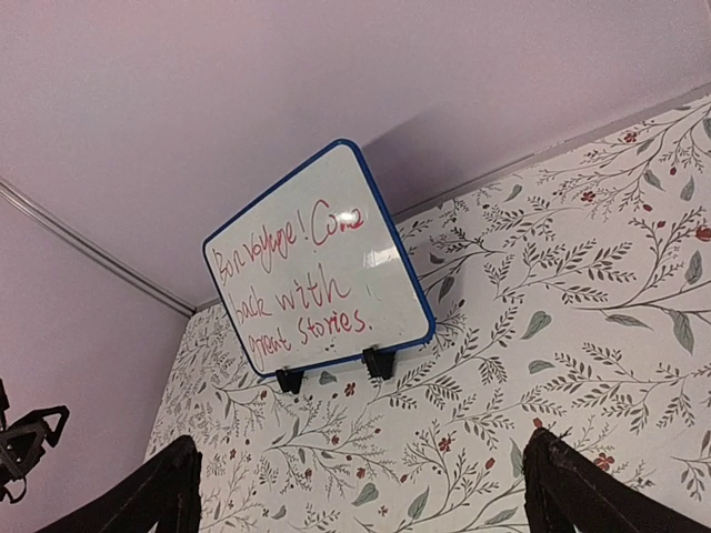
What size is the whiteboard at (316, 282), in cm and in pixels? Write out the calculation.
True size ≈ 20.9 cm
Edge pixels: (273, 185), (350, 359)
Size in pixels = √((350 − 273)² + (359 − 185)²) = 190 px
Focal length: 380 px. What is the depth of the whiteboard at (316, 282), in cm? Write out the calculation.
Depth = focal length × true size / size in pixels = 380 × 20.9 / 190 = 41.8 cm
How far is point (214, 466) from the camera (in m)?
0.50
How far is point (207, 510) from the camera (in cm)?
45.6
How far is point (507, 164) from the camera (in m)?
0.45
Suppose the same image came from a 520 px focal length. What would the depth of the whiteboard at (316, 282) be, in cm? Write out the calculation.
Depth = focal length × true size / size in pixels = 520 × 20.9 / 190 = 57.2 cm
